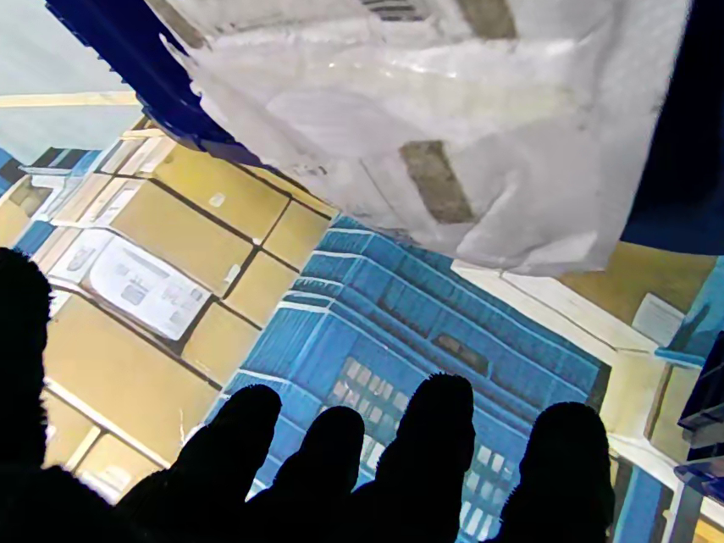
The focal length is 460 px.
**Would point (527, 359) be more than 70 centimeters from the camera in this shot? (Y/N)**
N.

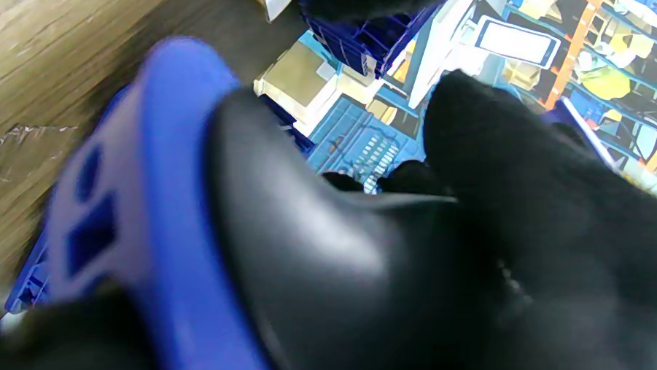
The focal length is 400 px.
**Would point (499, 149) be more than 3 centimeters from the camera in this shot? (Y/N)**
Y.

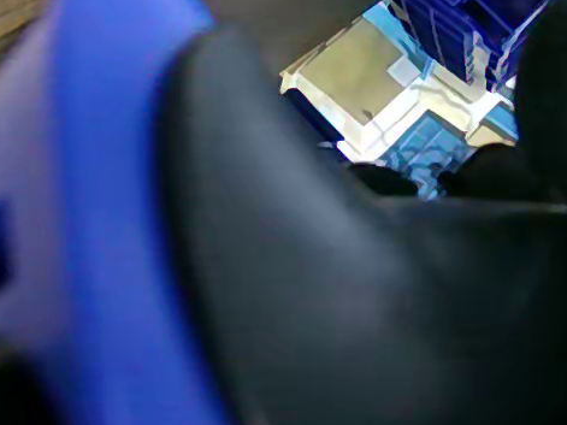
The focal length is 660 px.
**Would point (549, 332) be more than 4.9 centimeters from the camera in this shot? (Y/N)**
Y.

